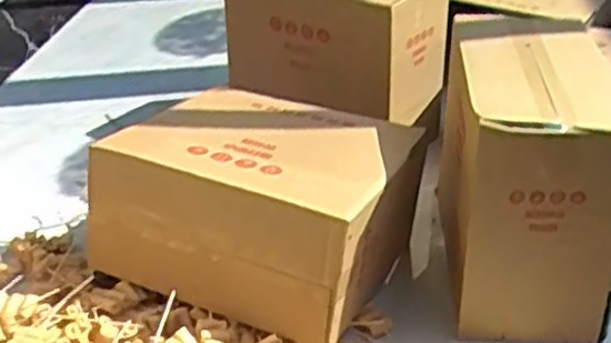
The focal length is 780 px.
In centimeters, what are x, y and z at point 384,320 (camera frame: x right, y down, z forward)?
(11.1, 20.8, 109.6)

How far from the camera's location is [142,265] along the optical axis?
1166 mm

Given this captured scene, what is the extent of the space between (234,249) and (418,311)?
299 millimetres

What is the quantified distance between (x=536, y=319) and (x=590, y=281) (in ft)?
0.286

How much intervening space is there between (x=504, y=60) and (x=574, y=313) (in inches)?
13.58

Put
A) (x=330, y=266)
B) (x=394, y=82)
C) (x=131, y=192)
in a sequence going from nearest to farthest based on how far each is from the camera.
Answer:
(x=330, y=266) → (x=131, y=192) → (x=394, y=82)

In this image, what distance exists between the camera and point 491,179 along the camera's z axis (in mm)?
957

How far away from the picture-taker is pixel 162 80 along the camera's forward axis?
6.679 ft

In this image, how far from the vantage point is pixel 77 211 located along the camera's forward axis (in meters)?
1.428

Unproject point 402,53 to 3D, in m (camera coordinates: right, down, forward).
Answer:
(0.176, -0.213, 1.417)

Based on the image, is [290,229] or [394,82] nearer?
[290,229]

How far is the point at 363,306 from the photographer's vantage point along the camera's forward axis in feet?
3.609

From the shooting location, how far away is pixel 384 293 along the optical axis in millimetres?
1162

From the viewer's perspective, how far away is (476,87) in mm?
973

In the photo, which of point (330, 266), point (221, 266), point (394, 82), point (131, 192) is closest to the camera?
point (330, 266)

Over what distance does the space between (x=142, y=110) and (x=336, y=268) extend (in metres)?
1.017

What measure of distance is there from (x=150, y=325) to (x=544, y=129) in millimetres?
564

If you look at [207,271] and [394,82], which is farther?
[394,82]

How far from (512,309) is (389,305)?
18.8cm

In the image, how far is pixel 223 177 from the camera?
1.060m

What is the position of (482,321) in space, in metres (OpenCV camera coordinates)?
(0.237, 0.201, 1.048)

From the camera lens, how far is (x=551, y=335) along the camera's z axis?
1045mm

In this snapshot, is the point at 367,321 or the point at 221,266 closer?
the point at 367,321
